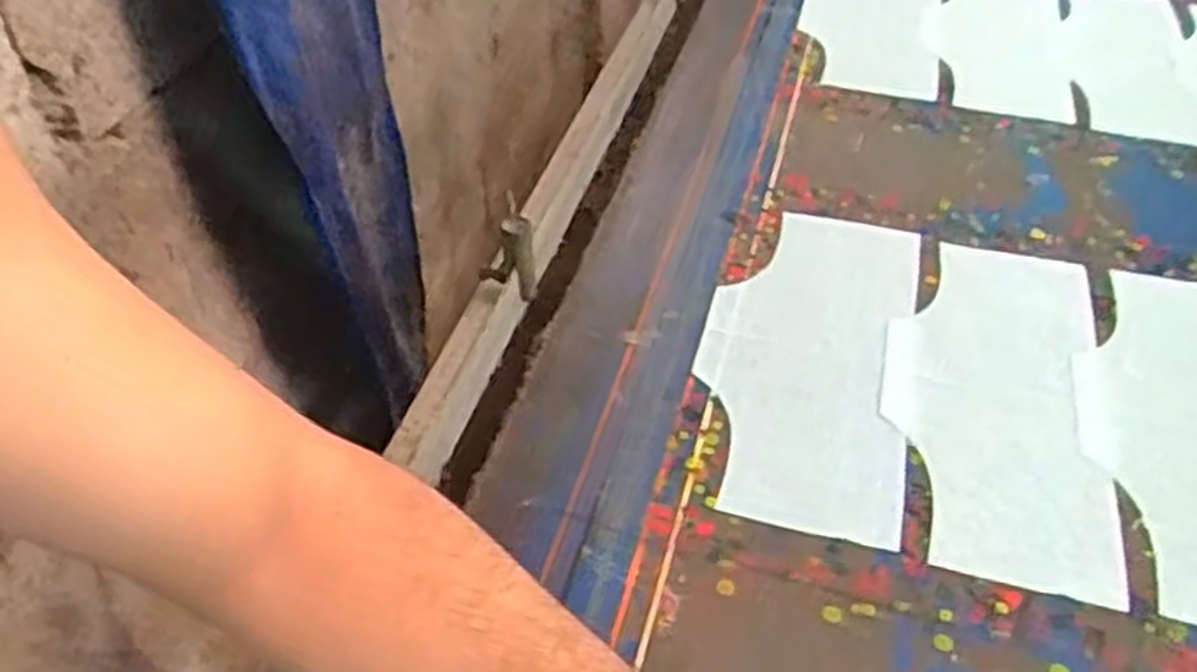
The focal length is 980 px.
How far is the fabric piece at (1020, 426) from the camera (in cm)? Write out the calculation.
Endpoints: (972, 248), (1018, 586)
Physical span ~ 22.8 cm
Span in pixels = sqrt((1018 - 972)**2 + (586 - 248)**2) = 341 px
Depth = focal length * physical span / span in pixels = 980 * 22.8 / 341 = 65.5 cm
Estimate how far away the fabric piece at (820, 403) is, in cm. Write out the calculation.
Endpoints: (813, 217), (793, 530)
Physical span ~ 21.1 cm
Span in pixels = sqrt((813 - 793)**2 + (530 - 217)**2) = 314 px
Depth = focal length * physical span / span in pixels = 980 * 21.1 / 314 = 65.9 cm
